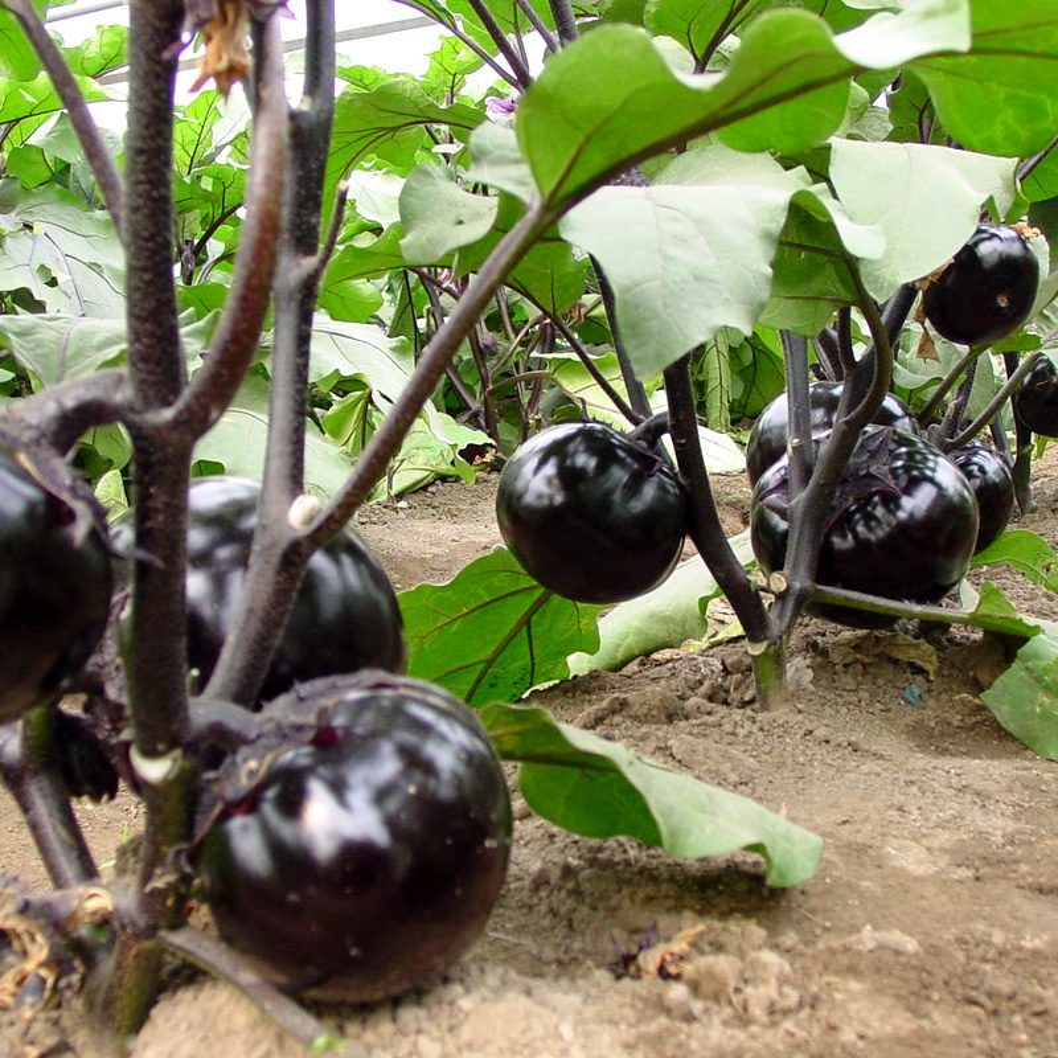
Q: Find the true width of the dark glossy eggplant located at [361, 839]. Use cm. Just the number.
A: 12.4
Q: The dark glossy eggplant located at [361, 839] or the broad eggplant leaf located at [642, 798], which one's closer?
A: dark glossy eggplant
